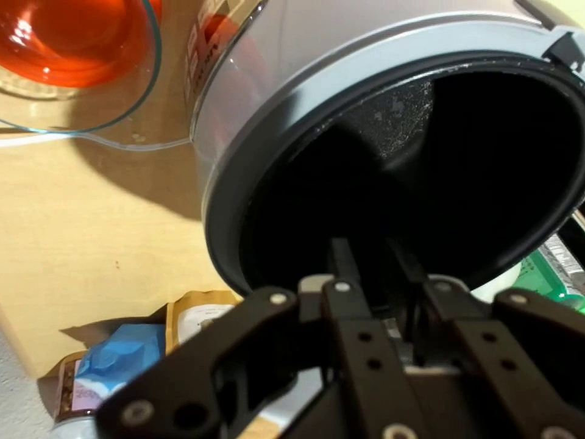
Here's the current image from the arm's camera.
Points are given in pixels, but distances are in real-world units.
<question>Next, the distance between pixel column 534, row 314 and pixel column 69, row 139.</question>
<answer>approx 43.4 centimeters</answer>
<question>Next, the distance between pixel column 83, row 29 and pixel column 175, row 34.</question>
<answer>approx 7.1 centimeters</answer>
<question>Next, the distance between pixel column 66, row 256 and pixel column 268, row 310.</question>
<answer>approx 51.7 centimeters</answer>
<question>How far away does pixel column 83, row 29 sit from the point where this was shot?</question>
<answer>The camera is 35.0 centimeters from pixel column 83, row 29.</answer>
